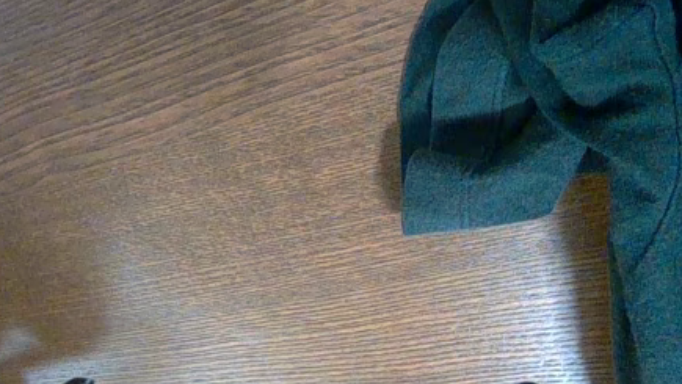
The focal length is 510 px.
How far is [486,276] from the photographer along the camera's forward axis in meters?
0.21

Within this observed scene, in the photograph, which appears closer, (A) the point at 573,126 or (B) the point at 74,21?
(A) the point at 573,126

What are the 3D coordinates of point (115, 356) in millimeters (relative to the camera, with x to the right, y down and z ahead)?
(-118, 86, 253)

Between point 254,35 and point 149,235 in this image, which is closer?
point 254,35

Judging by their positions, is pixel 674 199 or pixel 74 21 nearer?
pixel 674 199

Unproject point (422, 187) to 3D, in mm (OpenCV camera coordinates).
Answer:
(28, -1, 182)

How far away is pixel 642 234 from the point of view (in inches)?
6.12

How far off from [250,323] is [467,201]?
118 mm

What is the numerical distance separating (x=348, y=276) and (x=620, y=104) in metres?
0.12

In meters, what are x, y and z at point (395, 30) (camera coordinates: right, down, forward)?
(0.020, -0.059, 0.192)

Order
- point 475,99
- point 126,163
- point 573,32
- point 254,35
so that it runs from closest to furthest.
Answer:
point 573,32
point 475,99
point 254,35
point 126,163

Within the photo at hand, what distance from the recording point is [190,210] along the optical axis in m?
0.23

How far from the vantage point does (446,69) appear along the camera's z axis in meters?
0.18

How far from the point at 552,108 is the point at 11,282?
0.881 feet

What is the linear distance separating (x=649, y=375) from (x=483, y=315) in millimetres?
60

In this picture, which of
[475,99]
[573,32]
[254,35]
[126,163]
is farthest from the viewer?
[126,163]

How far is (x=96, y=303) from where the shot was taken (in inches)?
9.74

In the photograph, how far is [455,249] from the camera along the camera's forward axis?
206 mm

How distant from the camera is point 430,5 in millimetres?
186

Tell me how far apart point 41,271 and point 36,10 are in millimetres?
128

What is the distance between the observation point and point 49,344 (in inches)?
10.27

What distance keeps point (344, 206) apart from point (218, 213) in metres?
0.06

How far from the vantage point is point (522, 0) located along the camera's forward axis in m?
0.16
